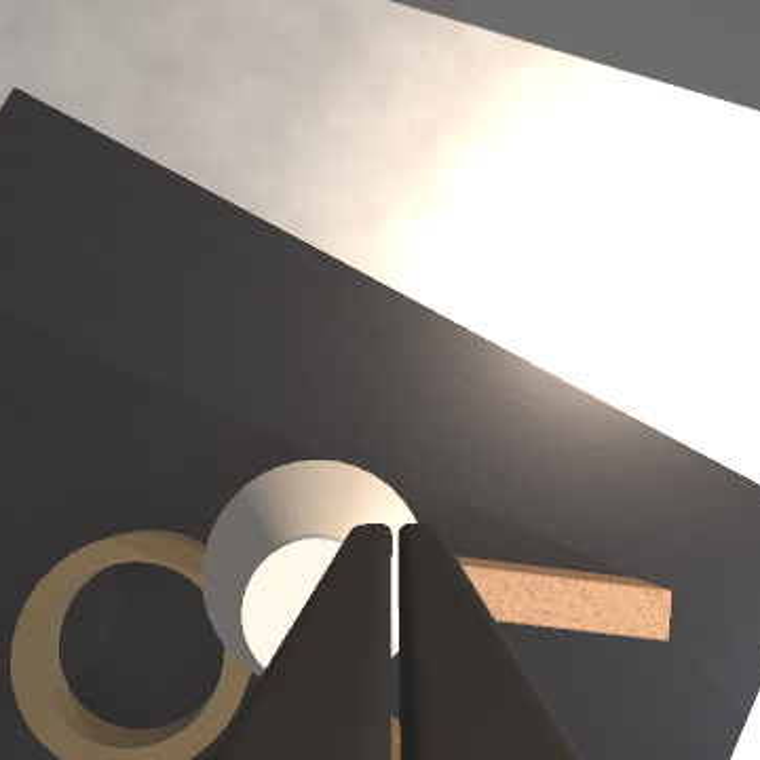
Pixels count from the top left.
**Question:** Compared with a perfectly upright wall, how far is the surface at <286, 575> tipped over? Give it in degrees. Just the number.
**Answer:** 90

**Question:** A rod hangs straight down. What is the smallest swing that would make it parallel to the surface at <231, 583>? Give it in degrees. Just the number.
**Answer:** 25

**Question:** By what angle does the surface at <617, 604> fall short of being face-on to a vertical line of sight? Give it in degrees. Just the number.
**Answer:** 0

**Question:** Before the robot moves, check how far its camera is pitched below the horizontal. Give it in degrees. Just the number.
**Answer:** 82

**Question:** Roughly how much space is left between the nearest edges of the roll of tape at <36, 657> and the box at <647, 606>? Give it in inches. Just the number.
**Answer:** 2.6

